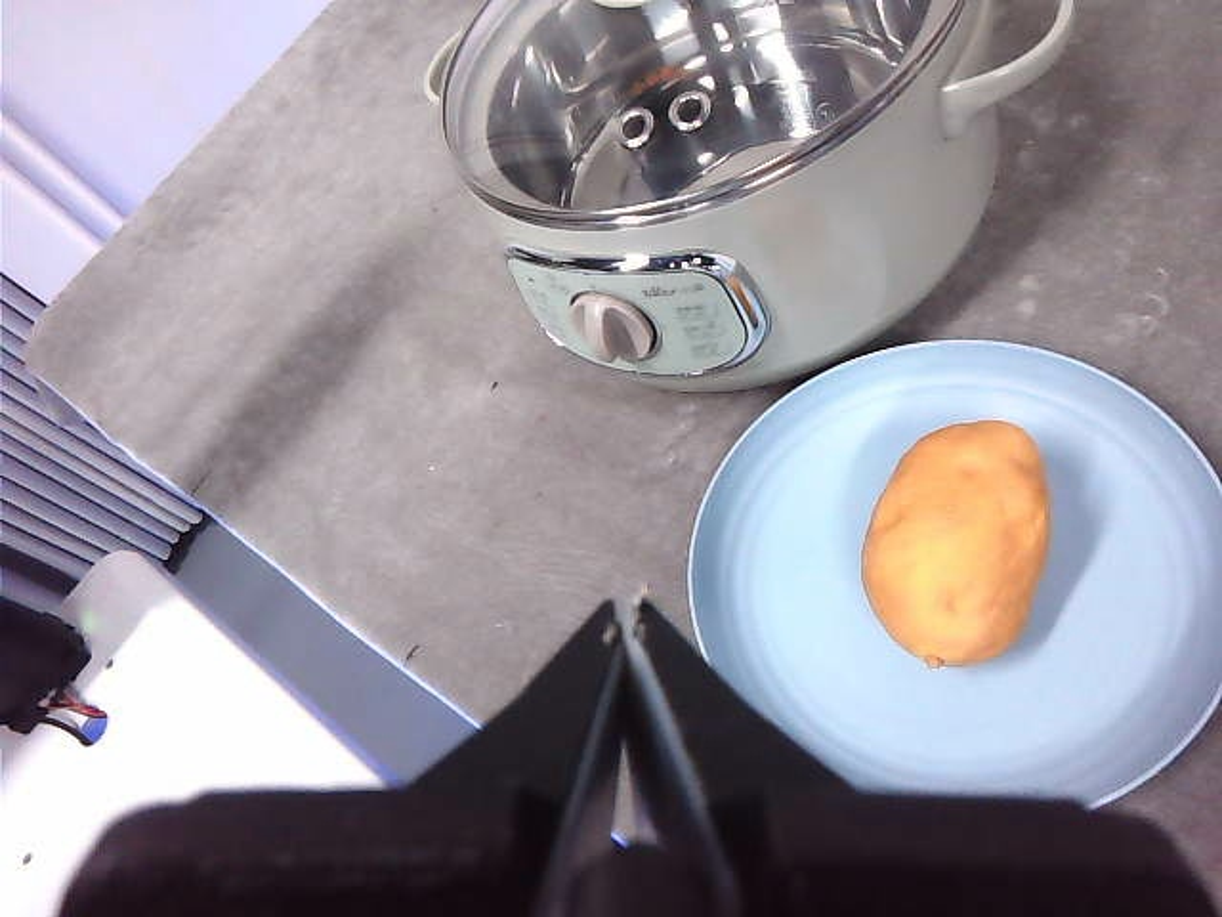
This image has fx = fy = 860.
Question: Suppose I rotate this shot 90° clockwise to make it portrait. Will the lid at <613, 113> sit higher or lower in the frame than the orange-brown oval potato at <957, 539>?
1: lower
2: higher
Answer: 2: higher

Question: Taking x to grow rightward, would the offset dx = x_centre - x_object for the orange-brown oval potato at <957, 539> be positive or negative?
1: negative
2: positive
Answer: 1: negative

